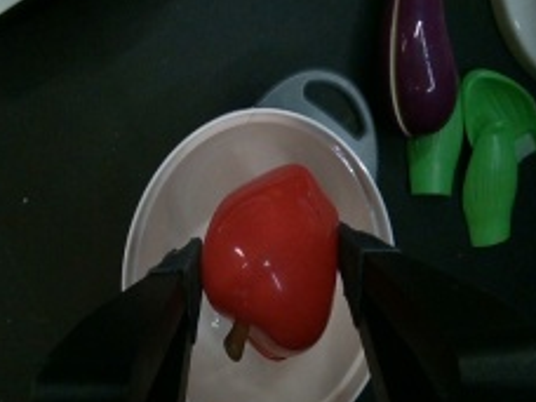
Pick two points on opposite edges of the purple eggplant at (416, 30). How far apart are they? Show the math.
Physical span ~ 3.0 cm
Edge pixels: (387, 33), (446, 28)
Span in the image = sqrt((446 - 387)**2 + (33 - 28)**2) = 59 px
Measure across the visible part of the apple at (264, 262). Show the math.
Physical span ~ 4.6 cm
Edge pixels: (203, 262), (335, 262)
Span in the image = 335 - 203 = 132 px
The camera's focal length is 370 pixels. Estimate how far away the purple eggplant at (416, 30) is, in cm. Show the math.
Depth = focal length * physical span / span in the image = 370 * 3.0 / 59 = 18.8 cm
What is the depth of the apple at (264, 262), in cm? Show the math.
Depth = focal length * physical span / span in the image = 370 * 4.6 / 132 = 12.9 cm
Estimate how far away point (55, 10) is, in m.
0.179
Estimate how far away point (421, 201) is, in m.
0.216
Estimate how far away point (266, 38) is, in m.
0.194
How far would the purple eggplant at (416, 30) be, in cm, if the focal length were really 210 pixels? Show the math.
Depth = focal length * physical span / span in the image = 210 * 3.0 / 59 = 10.7 cm
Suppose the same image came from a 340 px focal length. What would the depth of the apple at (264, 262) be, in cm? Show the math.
Depth = focal length * physical span / span in the image = 340 * 4.6 / 132 = 11.8 cm
